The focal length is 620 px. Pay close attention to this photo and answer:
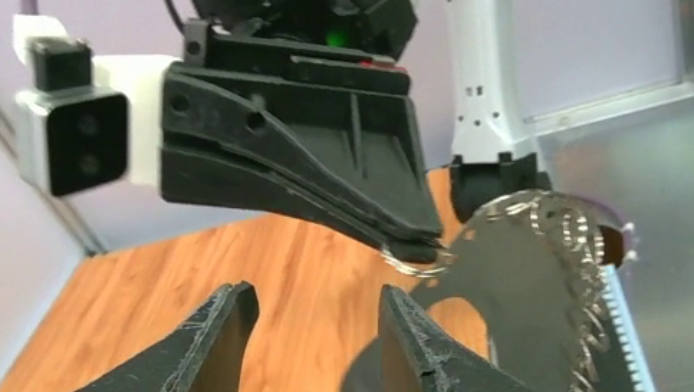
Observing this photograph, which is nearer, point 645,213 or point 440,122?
point 645,213

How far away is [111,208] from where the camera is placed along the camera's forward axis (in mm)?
1104

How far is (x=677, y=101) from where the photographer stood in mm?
827

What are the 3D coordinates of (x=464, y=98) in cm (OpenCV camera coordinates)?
(10.8, -9.0, 58.6)

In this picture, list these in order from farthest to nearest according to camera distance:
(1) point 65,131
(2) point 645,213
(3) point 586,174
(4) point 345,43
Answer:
(3) point 586,174 → (2) point 645,213 → (4) point 345,43 → (1) point 65,131

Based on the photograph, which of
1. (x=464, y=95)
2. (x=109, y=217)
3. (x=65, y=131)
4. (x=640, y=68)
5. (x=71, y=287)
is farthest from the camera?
(x=109, y=217)

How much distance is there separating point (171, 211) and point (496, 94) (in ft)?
2.27

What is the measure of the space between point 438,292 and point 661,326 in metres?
0.45

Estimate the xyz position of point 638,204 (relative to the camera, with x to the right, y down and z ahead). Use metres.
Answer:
(0.318, 0.010, 0.695)

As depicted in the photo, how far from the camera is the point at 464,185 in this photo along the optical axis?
1.991 ft

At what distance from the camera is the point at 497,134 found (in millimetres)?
576

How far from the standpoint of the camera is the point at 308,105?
25.2 cm

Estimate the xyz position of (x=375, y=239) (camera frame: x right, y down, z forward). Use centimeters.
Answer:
(0.9, 1.5, 20.8)

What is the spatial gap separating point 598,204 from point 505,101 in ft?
0.73

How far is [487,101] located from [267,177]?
1.253 ft

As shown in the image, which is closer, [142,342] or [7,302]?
[142,342]

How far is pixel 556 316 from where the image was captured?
0.18 meters

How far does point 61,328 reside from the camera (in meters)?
0.93

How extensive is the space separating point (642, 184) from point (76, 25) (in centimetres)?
79.7

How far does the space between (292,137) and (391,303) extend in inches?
4.32

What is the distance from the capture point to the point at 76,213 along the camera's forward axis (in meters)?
1.11

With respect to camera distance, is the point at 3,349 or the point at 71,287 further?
the point at 71,287

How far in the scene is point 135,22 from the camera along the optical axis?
90.0cm
